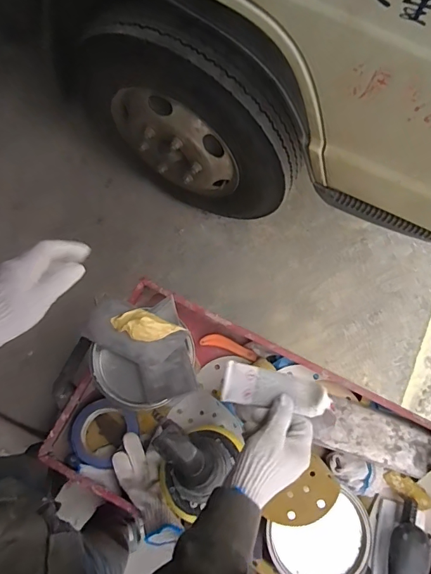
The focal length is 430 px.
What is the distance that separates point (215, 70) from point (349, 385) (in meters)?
0.740

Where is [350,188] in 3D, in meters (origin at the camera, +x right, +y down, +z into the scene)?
(0.325, -0.237, 1.037)

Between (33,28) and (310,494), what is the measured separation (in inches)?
65.61

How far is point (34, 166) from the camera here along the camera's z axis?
1.660m

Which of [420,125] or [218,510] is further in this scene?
[420,125]

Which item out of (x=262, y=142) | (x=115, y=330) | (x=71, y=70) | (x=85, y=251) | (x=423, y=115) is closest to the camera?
(x=85, y=251)

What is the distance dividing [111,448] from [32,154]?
132.9 cm

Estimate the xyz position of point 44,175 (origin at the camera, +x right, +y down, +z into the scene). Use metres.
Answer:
(-0.654, -0.427, 1.645)

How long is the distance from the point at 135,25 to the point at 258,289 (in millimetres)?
886

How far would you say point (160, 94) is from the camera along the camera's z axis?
1.123 m

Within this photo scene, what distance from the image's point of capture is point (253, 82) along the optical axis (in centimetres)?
103.3

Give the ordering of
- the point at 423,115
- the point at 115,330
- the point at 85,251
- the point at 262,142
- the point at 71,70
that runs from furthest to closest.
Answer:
the point at 71,70
the point at 262,142
the point at 423,115
the point at 115,330
the point at 85,251

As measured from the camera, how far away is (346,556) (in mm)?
636

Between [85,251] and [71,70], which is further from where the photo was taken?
[71,70]

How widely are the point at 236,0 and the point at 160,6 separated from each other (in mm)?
285

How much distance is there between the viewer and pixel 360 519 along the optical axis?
0.646 metres

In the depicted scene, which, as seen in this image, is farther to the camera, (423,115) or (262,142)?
(262,142)

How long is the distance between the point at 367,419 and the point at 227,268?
3.040ft

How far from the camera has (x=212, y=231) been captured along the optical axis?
1.623 meters

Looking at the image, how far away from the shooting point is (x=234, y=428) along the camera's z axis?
0.709m

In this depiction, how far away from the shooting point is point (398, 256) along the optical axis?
61.91 inches

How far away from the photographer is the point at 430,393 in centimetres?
144.7

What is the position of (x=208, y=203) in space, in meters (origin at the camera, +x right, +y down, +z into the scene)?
(-0.024, -0.294, 1.523)
